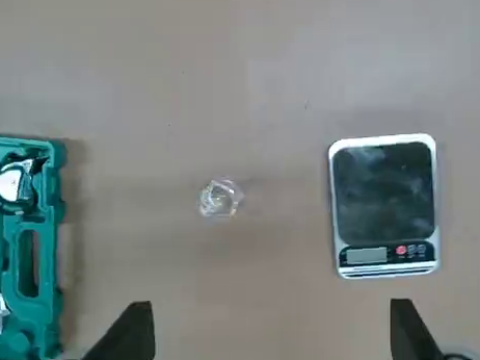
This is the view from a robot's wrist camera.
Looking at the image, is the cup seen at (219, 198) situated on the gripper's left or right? Left
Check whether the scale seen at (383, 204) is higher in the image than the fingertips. Yes
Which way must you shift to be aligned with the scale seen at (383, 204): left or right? Right
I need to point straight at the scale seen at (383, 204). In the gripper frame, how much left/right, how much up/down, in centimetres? 12.8 centimetres to the right / 5.3 centimetres down
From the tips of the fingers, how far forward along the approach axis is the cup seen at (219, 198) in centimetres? About 43.2 centimetres
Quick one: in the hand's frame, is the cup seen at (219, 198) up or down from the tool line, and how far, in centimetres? 5.0 centimetres down
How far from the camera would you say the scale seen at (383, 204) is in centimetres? About 56.4 centimetres
